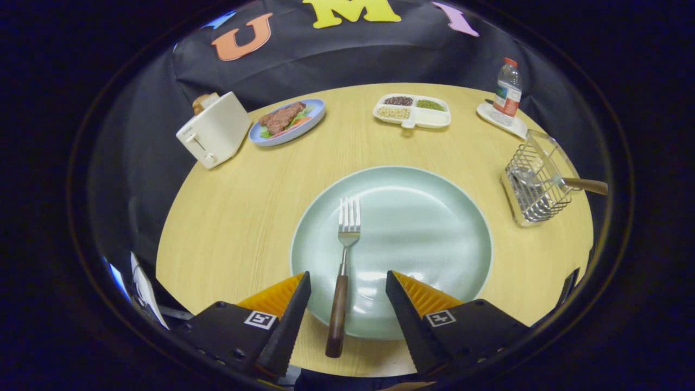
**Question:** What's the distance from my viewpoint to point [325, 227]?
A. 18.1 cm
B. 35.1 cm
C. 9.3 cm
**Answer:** A

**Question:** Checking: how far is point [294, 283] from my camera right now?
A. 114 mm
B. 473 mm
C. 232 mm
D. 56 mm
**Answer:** A

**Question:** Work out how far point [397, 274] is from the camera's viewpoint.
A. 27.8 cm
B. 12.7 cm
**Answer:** B

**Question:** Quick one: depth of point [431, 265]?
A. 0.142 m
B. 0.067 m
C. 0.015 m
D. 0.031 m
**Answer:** A

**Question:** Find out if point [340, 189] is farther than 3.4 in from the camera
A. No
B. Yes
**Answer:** B

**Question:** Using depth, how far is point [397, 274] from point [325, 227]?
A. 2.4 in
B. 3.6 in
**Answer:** B

